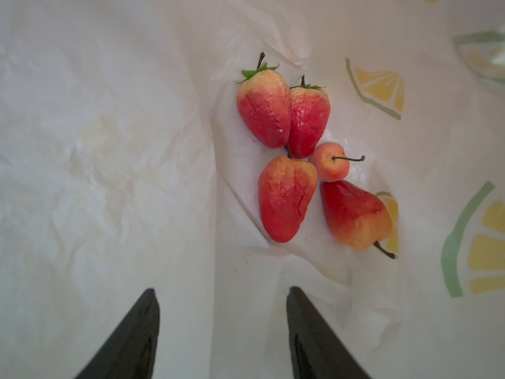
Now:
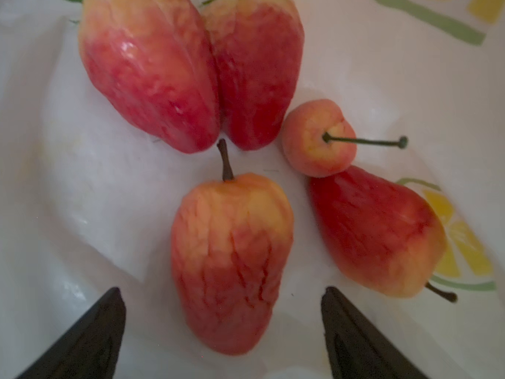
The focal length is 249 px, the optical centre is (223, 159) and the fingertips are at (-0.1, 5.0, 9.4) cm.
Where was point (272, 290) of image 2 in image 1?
[303, 208]
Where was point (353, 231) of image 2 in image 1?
[340, 206]
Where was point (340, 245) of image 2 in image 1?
[333, 215]
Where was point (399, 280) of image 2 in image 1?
[359, 231]
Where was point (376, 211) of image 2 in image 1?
[353, 199]
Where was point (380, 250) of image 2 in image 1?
[352, 215]
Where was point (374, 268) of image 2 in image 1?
[348, 225]
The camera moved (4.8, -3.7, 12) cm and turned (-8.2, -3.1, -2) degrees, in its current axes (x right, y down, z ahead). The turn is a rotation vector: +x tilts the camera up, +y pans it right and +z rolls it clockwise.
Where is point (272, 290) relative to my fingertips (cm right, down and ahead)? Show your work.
Match in image 1: (303, 208)
Lens distortion: small
Corrected for the turn = (303, 208) rotated by (8.2, 3.1, 2) degrees = (315, 175)
Parallax in y = 175 - 290 = -115 px
Pixels from centre = 175 - 159 = 16 px
Depth = (focal length · move down - pixels from centre · move ahead) / parallax = (249 · (-3.7) - 16 · 12) / (-115) = (-921.3 - 192) / (-115) = -1113.3 / (-115) = 9.7 cm
Right of the camera ≈ 1.9 cm
Down from the camera ≈ 4.8 cm
Offset = (right, down, depth) - fingertips = (1.9, 4.8, 9.7) - (-0.1, 5.0, 9.4) = (2.0, -0.2, 0.3) cm
Between the fingers? maybe
